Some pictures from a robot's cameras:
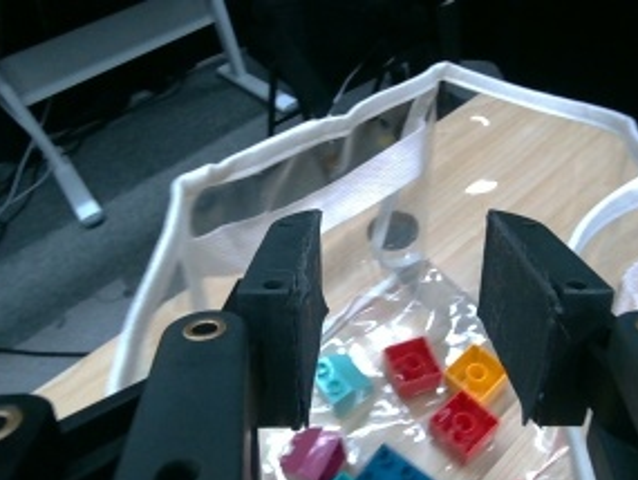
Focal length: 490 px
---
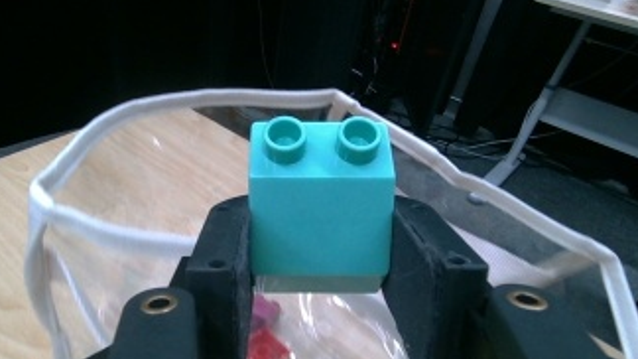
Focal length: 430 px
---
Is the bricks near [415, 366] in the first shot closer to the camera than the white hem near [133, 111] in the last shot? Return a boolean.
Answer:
false
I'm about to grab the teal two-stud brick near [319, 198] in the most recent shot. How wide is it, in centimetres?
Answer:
3.2 cm
